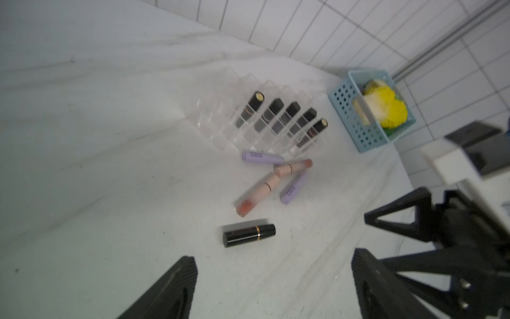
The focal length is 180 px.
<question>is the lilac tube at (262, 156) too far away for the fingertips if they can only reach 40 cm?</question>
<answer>No.</answer>
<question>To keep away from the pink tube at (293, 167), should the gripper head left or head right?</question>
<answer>left</answer>
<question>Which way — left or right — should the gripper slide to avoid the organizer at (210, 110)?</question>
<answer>right</answer>
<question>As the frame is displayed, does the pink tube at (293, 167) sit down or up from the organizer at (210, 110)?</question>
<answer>down</answer>
